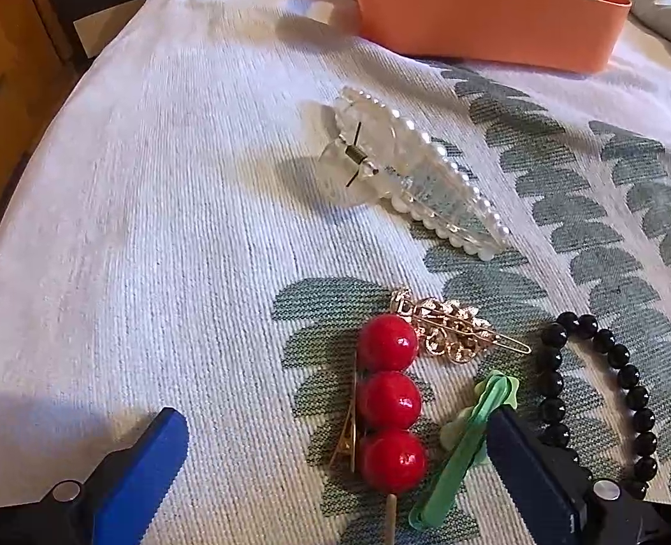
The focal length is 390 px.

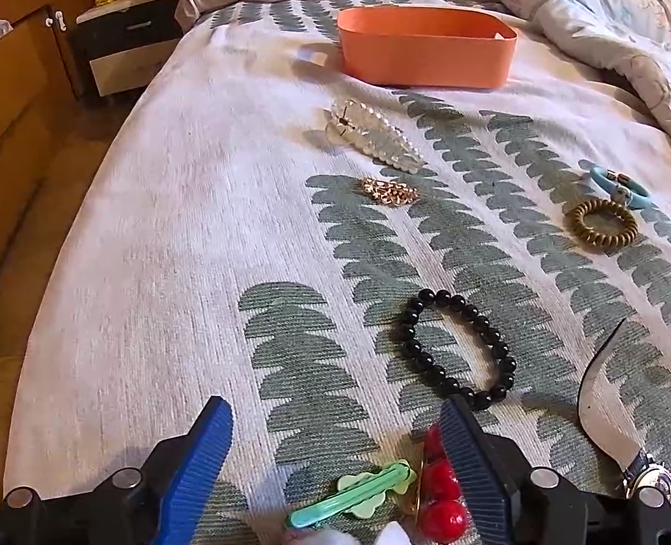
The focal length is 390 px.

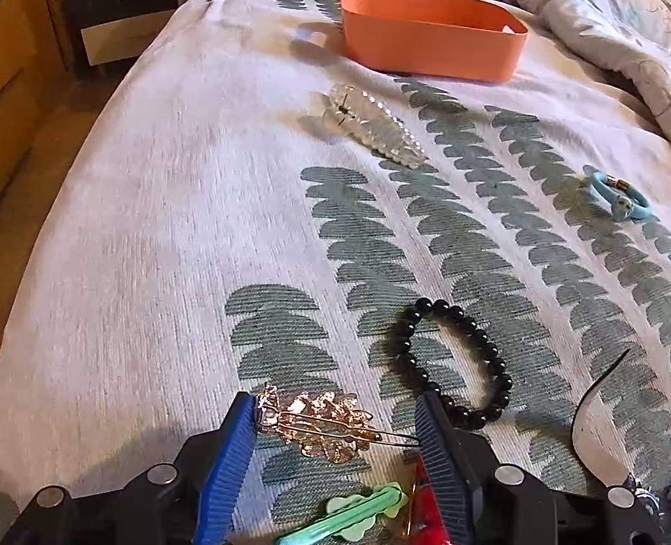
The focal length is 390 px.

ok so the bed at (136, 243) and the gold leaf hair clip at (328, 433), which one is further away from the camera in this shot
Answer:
The bed
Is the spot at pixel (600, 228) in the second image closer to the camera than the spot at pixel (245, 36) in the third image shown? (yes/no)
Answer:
Yes
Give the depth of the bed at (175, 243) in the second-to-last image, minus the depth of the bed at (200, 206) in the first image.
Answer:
0.08 m
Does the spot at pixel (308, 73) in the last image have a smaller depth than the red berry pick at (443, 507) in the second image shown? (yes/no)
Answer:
No
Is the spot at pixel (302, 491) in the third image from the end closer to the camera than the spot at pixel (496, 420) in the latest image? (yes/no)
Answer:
Yes
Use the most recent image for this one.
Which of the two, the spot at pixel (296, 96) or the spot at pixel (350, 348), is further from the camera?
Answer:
The spot at pixel (296, 96)
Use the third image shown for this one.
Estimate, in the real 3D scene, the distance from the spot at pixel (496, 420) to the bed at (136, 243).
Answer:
0.22 m
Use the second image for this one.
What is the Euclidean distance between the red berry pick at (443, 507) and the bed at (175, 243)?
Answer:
0.21 m
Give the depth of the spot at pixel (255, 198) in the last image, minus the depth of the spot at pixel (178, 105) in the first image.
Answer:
0.04 m
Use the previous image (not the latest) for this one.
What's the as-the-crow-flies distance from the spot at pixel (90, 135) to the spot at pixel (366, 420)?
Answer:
1.46 m
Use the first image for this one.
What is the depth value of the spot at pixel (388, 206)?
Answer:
0.16 m
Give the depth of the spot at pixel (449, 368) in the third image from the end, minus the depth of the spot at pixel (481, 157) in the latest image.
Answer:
-0.17 m
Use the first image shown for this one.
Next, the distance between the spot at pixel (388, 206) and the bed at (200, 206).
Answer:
0.08 m
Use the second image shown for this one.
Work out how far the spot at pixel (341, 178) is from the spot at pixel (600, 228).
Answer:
0.20 m
